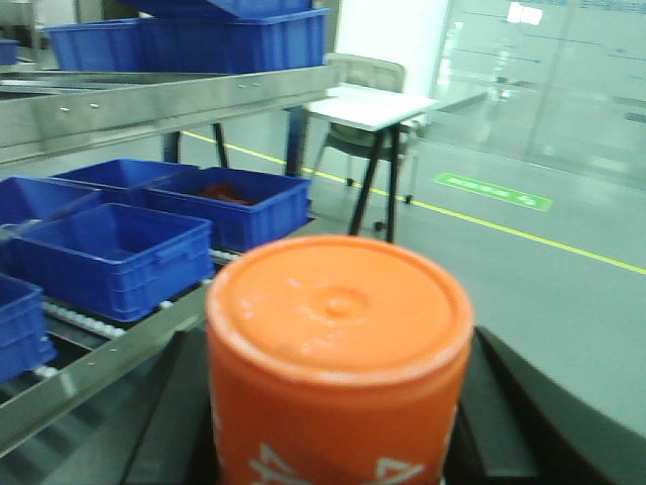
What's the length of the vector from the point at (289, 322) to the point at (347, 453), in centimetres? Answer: About 2.1 centimetres
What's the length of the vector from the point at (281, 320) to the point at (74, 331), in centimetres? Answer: About 133.3 centimetres
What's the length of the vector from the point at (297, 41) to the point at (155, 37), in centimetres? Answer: About 40.6 centimetres
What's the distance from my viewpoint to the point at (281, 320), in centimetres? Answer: About 8.1 centimetres
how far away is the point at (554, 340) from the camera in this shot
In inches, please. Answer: About 102.7 inches
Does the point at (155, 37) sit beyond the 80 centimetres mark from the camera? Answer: Yes
